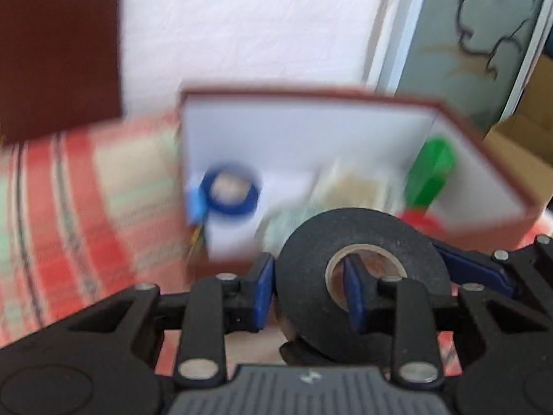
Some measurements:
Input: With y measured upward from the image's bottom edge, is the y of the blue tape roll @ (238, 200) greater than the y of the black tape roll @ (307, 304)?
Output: Yes
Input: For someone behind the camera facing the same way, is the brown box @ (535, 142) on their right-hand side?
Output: Yes
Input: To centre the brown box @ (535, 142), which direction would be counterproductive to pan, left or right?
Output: Left
